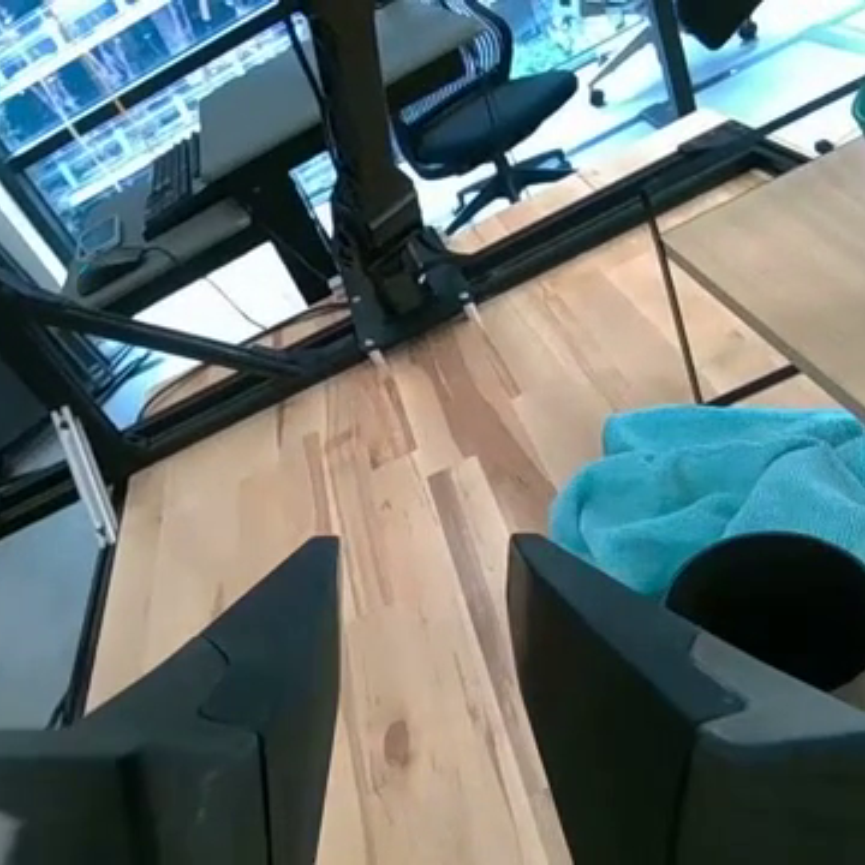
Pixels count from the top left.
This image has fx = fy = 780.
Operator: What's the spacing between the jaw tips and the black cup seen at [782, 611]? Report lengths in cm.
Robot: Around 27.4 centimetres to the black cup seen at [782, 611].
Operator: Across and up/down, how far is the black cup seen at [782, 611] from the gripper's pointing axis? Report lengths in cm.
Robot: The alignment correction needed for the black cup seen at [782, 611] in the gripper's frame is 16.6 centimetres to the right and 12.6 centimetres down.
